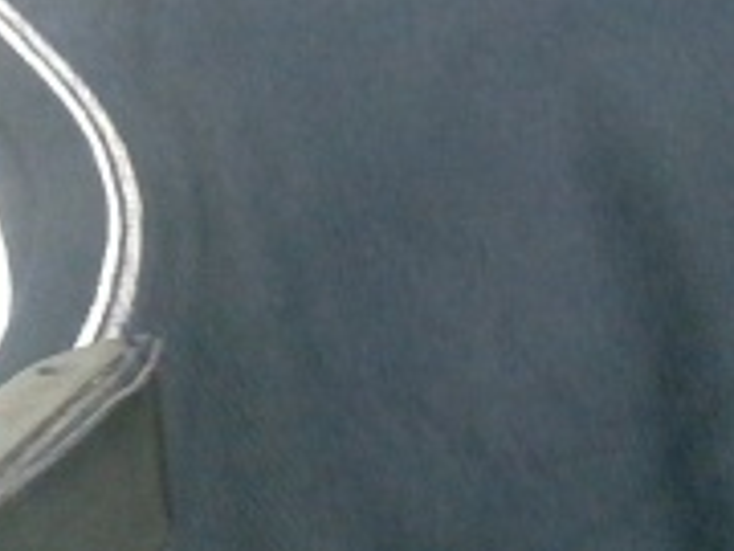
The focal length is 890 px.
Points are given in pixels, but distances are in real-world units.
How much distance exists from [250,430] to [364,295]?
4.1cm

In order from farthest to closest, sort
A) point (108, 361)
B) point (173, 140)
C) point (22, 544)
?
point (173, 140) → point (108, 361) → point (22, 544)

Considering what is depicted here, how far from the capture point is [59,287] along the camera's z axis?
20.2 cm

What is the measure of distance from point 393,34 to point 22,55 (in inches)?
4.01

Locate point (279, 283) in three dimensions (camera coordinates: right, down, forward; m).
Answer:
(-0.019, 0.002, 0.203)

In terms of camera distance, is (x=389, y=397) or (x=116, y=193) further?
(x=116, y=193)

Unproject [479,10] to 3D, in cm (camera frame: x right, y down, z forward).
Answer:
(3.5, -8.2, 27.6)

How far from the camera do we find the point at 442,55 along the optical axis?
0.853ft

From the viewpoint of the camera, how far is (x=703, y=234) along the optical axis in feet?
0.702

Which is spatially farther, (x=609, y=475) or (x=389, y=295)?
(x=389, y=295)

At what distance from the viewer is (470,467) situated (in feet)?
0.565

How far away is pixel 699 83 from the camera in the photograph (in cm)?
25.4

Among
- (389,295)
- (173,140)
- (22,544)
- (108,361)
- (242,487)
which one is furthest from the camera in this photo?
(173,140)

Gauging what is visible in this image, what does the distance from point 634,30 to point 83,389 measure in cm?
23.0

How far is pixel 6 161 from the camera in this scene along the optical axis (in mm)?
228

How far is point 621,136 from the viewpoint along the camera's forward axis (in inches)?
9.38

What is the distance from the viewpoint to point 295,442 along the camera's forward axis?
0.176 m

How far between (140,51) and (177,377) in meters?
0.112

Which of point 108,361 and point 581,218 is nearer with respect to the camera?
point 108,361

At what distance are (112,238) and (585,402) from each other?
0.113m

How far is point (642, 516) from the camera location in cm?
16.5

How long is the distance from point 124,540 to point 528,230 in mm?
144

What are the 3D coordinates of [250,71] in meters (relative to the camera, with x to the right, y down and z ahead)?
(-0.031, -0.056, 0.253)
